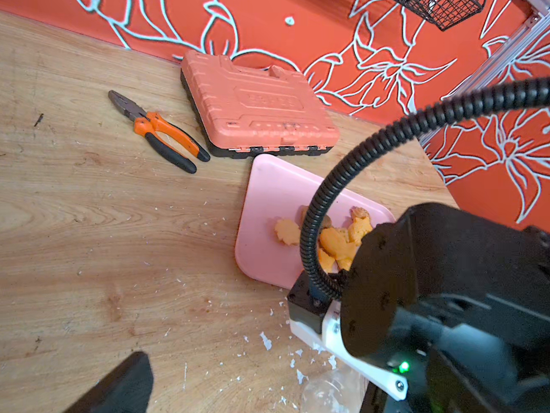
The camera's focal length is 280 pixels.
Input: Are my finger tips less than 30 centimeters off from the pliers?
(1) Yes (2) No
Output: 2
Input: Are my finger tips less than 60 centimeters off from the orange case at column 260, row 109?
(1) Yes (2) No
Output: 1
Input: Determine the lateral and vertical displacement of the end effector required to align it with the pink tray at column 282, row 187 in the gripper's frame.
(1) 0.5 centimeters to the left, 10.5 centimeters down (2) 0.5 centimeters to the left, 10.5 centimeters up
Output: 1
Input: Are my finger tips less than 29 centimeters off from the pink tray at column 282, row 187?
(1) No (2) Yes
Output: 1
